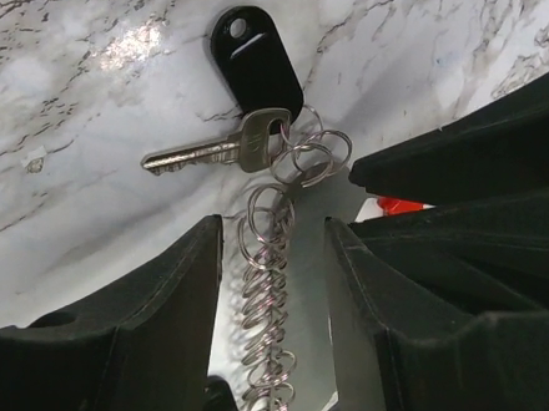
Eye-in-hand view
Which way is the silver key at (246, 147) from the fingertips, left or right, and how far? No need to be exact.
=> 10mm left
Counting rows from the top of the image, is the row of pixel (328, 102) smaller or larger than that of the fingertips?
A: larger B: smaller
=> B
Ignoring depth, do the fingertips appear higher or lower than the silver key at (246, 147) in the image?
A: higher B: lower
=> B
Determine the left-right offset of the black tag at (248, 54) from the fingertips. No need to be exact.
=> 7mm left
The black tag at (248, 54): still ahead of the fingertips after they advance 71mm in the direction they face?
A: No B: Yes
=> A
